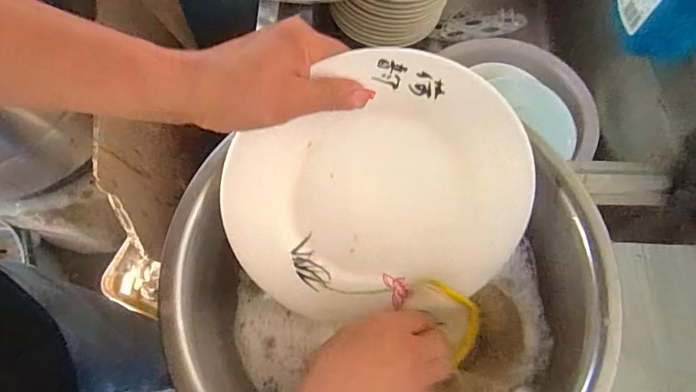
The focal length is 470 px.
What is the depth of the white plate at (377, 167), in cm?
38.3
